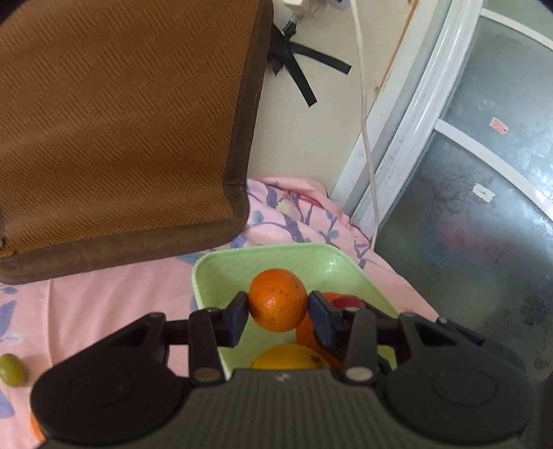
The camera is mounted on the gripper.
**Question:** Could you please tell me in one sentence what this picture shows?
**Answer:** A black two-fingered gripper is holding a small orange fruit in front of a light green container with other round, fruit-like items in it.

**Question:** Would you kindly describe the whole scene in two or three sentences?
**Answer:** A black gripper holds a small orange fruit by a pale green container with more round items inside, on a pink patterned cloth. A large brown, textured object with a darker border stands behind on the left, and a small green round item lies near the left edge. On the right are a slanted white frame with grey panels and a thin pale cable.

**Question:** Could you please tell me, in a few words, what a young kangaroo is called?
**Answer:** A joey.

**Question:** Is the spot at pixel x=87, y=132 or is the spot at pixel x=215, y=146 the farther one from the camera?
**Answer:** the spot at pixel x=215, y=146

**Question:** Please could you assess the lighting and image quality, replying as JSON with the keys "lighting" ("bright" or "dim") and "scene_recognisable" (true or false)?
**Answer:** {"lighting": "bright", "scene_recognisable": true}

